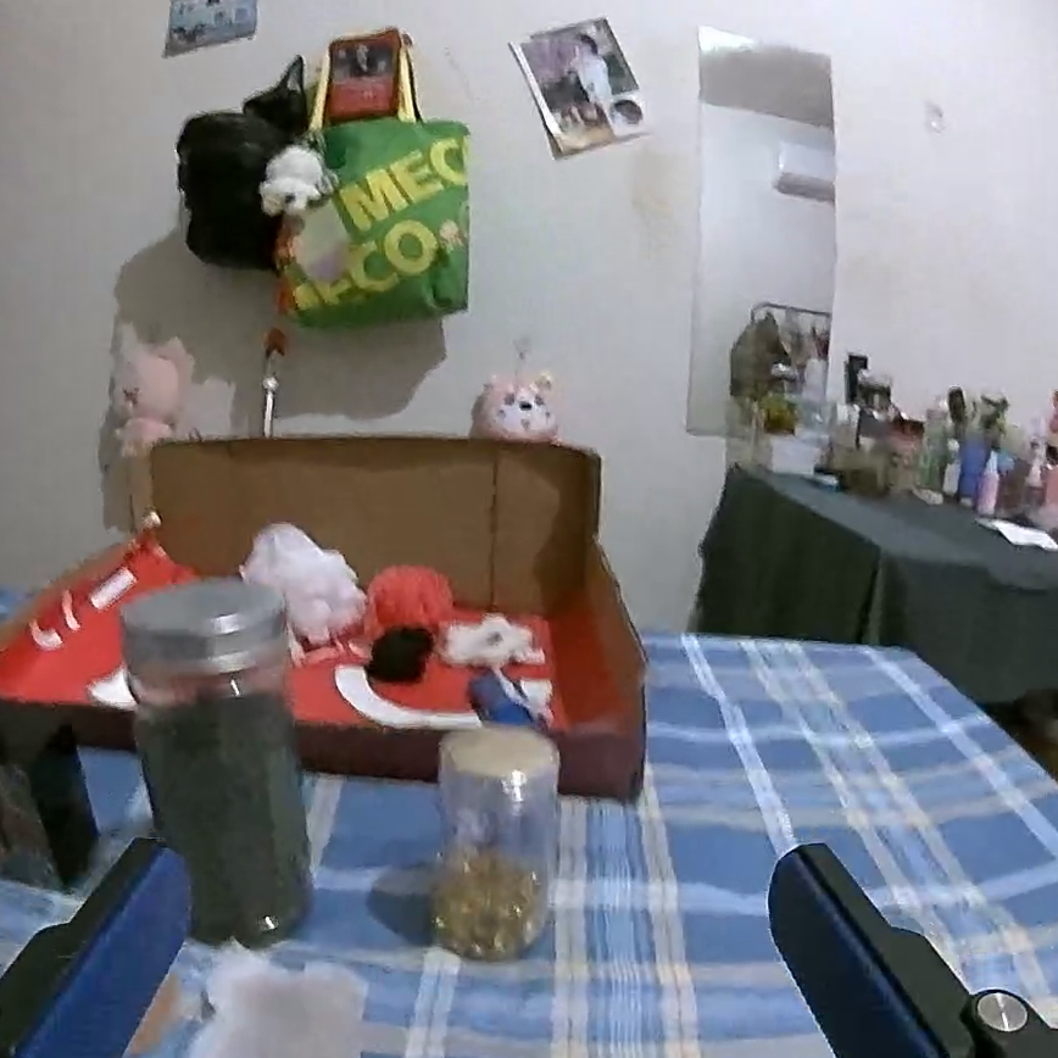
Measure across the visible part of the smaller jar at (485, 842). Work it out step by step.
True span: about 4.0 cm
Edges: (445, 840), (558, 847)
Span in the image = sqrt((558 - 445)^2 + (847 - 840)^2) = 113 px
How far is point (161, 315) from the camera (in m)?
1.372
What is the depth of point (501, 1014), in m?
0.232
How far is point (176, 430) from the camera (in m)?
1.459
